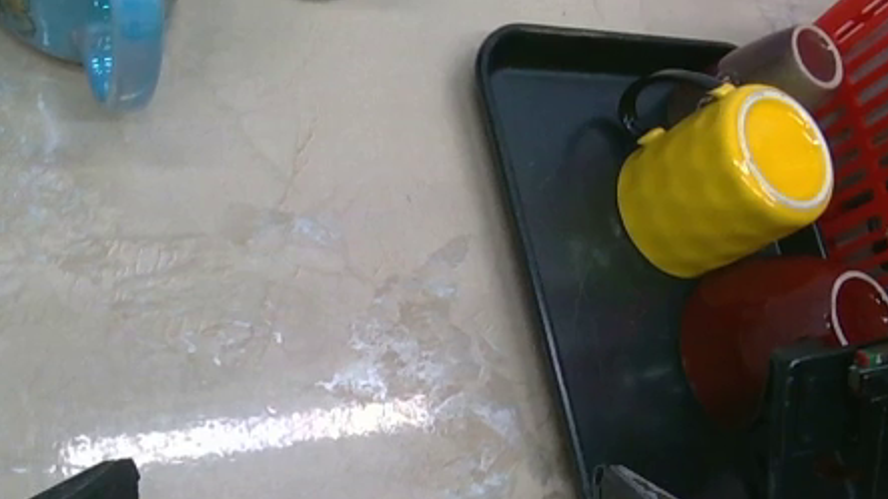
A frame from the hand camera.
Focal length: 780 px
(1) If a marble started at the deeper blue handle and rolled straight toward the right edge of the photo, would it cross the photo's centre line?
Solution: yes
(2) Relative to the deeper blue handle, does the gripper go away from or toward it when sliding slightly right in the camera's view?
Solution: away from
